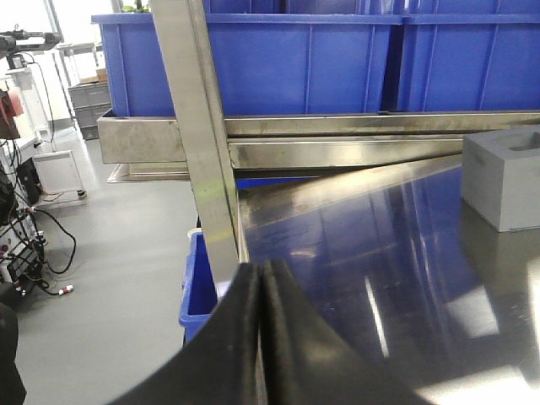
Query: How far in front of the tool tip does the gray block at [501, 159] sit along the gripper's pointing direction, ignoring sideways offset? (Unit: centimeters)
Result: 28.6 centimeters
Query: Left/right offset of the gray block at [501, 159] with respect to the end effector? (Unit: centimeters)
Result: Right 24.1 centimeters
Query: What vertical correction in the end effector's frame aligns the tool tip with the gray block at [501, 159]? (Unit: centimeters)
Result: Down 5.6 centimeters
